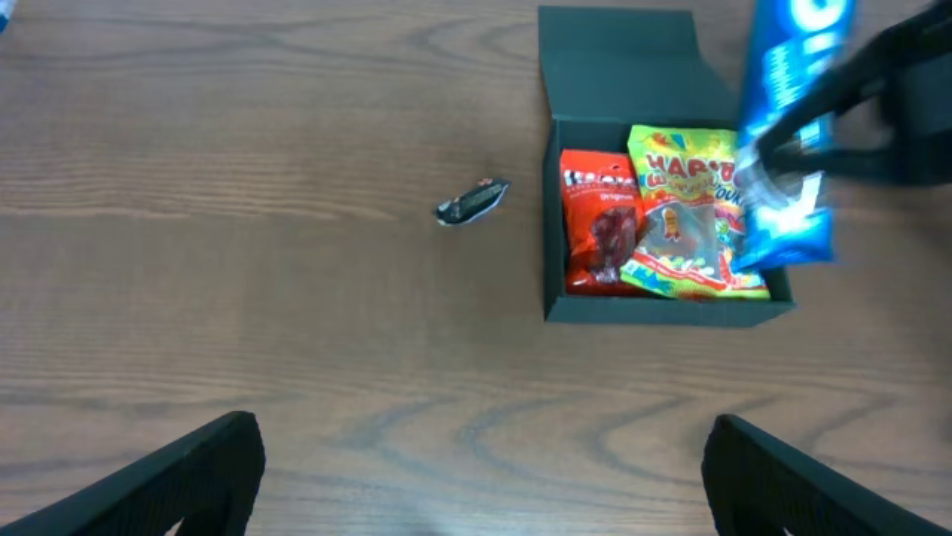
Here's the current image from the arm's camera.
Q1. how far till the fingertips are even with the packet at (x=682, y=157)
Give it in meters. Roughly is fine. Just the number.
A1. 0.37

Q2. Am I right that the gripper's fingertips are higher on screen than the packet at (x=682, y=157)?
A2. no

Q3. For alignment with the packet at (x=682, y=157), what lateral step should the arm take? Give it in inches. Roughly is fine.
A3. 7 to the right

